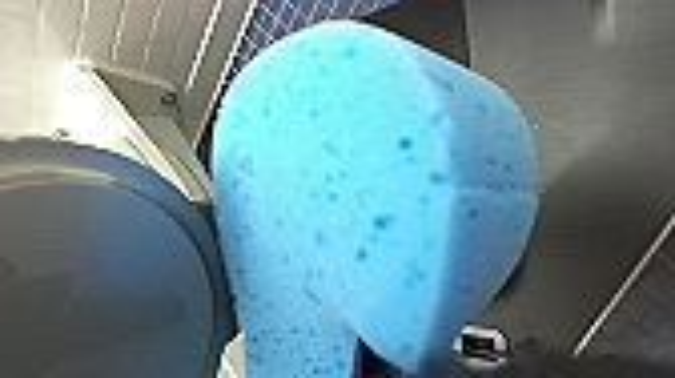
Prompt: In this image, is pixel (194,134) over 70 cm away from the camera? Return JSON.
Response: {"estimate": true}

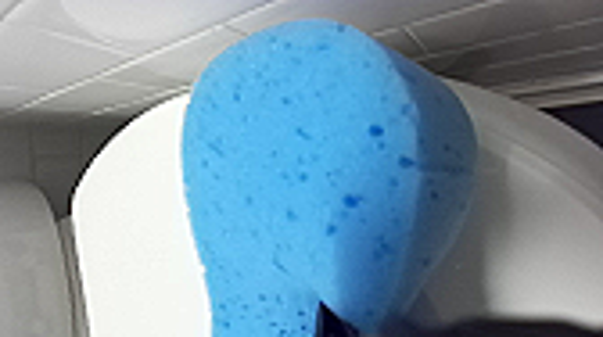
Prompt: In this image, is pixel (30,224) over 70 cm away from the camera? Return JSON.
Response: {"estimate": false}

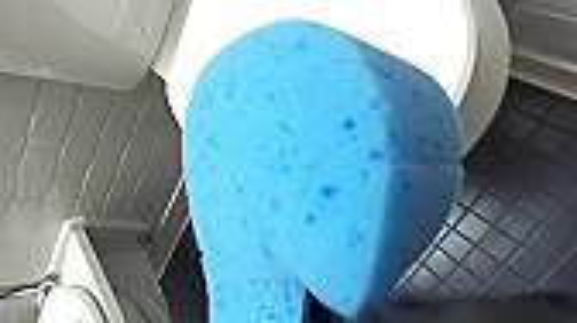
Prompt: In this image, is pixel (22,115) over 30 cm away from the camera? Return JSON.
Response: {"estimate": true}

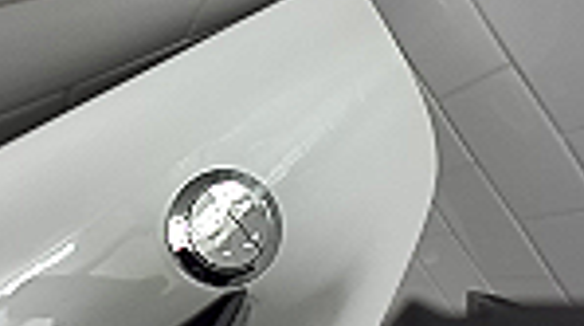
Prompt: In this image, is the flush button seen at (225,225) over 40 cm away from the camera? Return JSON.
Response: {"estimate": false}

